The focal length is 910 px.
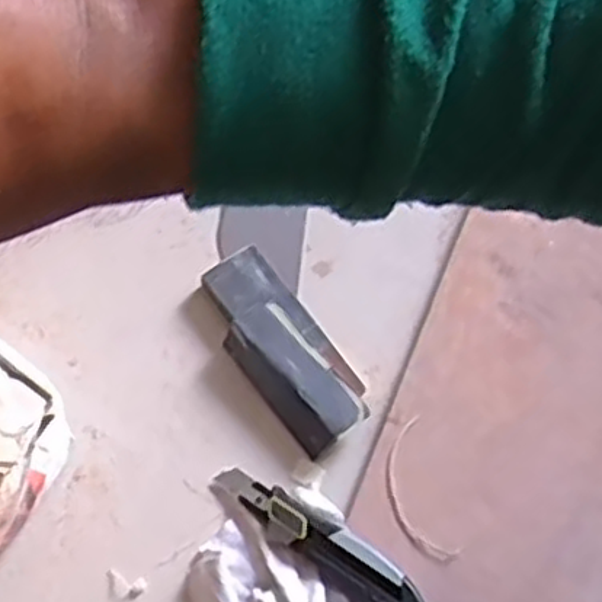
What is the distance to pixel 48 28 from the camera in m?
0.177

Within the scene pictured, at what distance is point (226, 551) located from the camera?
2.151ft

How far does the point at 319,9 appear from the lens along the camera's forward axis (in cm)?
19.6

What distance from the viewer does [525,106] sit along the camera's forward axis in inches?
8.31

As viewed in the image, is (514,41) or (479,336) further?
(479,336)

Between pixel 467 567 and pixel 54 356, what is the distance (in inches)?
13.47

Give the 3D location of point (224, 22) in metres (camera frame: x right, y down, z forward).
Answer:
(-0.016, -0.059, 0.191)

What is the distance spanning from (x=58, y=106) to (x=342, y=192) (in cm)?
7.0

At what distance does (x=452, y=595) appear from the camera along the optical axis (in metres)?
0.649

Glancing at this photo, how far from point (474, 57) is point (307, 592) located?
500mm

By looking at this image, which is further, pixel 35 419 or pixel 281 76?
pixel 35 419

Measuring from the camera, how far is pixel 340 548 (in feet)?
2.107

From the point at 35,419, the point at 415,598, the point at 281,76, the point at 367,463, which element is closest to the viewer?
the point at 281,76

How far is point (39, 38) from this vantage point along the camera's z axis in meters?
0.174

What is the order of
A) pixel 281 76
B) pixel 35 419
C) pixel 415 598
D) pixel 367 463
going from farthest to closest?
pixel 367 463 > pixel 415 598 > pixel 35 419 > pixel 281 76

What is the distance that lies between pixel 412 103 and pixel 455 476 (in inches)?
20.69

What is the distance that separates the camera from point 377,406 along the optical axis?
70.7 cm

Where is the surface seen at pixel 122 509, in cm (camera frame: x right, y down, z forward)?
(-12.8, 15.0, 66.2)

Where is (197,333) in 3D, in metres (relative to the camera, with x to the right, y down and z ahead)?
(-0.084, 0.026, 0.732)

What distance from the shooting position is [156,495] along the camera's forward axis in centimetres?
66.8

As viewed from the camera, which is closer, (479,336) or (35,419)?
(35,419)

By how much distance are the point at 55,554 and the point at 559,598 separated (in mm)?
352

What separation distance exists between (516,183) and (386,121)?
1.96 inches
